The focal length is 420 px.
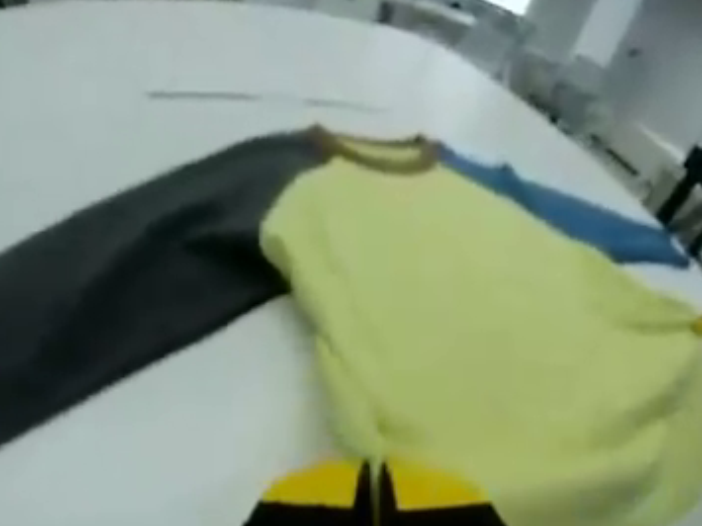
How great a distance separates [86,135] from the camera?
0.292m

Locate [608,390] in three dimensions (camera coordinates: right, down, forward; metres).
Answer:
(0.162, 0.079, 0.221)

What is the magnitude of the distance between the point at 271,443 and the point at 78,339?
0.349 feet

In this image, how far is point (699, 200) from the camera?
124.5 centimetres

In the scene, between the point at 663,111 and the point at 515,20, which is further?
the point at 663,111

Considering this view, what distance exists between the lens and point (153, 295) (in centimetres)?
20.3

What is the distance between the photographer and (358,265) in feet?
0.858

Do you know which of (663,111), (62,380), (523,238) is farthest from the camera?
(663,111)

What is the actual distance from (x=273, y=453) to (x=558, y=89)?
3.640m

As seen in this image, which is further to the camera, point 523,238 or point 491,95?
point 491,95

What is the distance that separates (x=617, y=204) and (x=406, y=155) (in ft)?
1.277

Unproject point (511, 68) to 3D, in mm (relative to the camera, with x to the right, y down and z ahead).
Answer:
(947, -1186, 2211)

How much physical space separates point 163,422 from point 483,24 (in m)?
2.417

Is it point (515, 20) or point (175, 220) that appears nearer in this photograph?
point (175, 220)

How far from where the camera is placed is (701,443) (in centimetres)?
20.3

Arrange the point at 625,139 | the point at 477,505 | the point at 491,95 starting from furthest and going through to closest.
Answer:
the point at 625,139 > the point at 491,95 > the point at 477,505

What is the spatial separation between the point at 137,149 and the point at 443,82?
598 mm

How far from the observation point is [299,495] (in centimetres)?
9.0

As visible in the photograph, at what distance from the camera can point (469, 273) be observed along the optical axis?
29.2cm

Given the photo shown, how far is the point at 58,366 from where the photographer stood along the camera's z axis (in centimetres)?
15.6

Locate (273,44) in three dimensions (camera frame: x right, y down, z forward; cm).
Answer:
(-12.6, -35.2, 60.5)

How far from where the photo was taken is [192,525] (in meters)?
0.130

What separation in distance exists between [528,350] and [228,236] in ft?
0.648
